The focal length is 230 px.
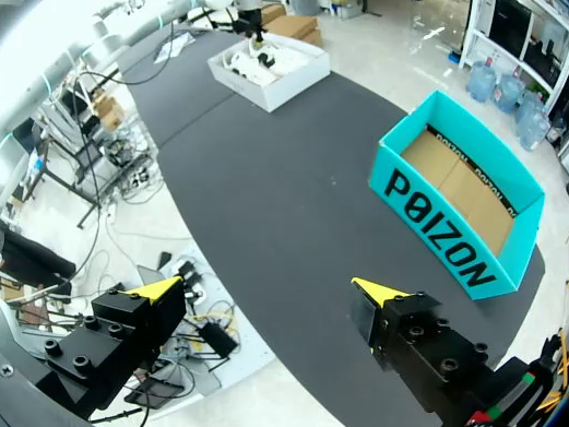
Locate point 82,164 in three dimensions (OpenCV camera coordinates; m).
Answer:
(-1.763, -0.407, 1.418)

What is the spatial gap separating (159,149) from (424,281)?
885 millimetres

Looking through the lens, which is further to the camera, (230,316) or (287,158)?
(230,316)

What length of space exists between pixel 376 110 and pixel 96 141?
8.325 ft

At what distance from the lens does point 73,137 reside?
135.5 centimetres

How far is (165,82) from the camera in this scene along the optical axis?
36.37 inches

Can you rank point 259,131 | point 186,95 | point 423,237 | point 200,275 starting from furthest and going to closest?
point 200,275 > point 186,95 > point 259,131 > point 423,237

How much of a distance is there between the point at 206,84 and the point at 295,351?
3.220 ft

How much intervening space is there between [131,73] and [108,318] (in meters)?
1.784

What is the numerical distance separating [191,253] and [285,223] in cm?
92.2

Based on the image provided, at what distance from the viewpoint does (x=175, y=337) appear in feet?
3.330

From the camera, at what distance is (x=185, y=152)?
2.230 feet

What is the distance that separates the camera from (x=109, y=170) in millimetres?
1594

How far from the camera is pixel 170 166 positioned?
0.668m

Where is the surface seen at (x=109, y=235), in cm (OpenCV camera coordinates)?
(-147.9, 21.1, 155.8)

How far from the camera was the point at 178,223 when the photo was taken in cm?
148.9

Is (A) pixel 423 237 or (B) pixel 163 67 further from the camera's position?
(B) pixel 163 67

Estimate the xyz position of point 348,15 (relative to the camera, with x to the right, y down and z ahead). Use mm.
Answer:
(1030, -2888, 2392)

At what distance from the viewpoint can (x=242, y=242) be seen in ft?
1.742

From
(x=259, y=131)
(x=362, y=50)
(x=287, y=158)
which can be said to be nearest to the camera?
(x=287, y=158)

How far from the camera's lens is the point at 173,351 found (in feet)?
3.319

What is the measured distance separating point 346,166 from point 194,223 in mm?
417

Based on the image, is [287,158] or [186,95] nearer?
[287,158]
